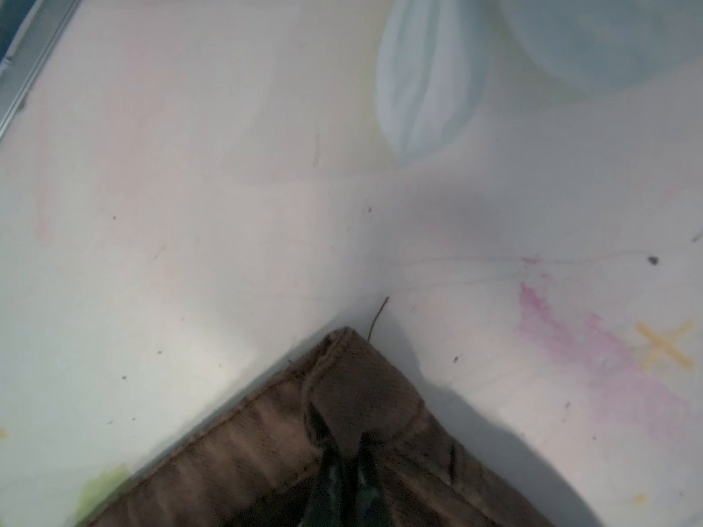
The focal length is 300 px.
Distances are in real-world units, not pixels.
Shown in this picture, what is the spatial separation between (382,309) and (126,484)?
0.11 meters

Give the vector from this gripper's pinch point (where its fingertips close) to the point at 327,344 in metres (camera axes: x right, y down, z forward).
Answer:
(-0.005, -0.033, 0.005)

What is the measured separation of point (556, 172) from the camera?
8.9 cm

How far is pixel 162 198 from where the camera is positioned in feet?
0.29

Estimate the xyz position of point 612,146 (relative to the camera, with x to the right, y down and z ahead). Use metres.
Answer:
(0.074, -0.031, 0.088)

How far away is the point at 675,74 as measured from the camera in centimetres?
8.5

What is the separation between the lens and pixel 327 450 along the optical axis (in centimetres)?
8.7

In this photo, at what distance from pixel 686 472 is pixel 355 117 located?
164 mm

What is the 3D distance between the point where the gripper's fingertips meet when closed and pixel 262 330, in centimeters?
4.5

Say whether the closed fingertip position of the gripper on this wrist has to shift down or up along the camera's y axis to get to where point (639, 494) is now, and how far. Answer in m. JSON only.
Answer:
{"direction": "down", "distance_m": 0.022}

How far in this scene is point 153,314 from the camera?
3.72 inches

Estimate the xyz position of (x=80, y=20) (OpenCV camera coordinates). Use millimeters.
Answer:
(-72, -60, 82)

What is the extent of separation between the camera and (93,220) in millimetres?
90

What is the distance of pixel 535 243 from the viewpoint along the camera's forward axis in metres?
0.09

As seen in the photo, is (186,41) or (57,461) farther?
(57,461)

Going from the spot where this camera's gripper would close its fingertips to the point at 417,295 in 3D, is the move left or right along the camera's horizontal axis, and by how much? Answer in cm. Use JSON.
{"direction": "right", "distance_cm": 2.4}

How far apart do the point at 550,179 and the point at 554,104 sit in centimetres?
1.9

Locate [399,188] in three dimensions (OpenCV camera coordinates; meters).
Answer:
(0.014, -0.020, 0.089)

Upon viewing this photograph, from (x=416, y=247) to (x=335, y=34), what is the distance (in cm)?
5.9

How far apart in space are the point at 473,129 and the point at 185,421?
0.13 metres

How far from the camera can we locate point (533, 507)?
0.10m

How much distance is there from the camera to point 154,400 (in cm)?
9.9
